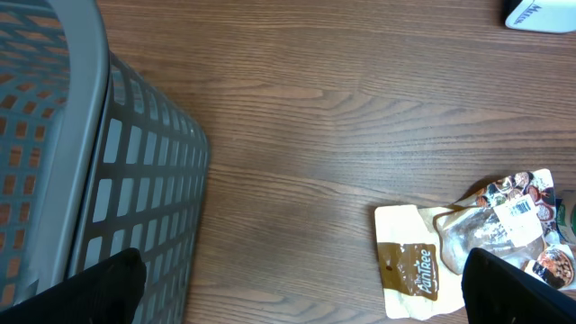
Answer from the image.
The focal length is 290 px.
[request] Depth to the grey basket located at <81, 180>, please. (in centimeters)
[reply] 13.7
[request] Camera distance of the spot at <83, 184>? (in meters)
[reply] 0.139
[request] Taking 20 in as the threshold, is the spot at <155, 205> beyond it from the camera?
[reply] No.
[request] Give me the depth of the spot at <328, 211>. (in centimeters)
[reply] 39.3
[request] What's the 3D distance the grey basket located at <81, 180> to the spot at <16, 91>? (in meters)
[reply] 0.311
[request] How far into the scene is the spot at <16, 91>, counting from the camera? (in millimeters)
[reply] 338
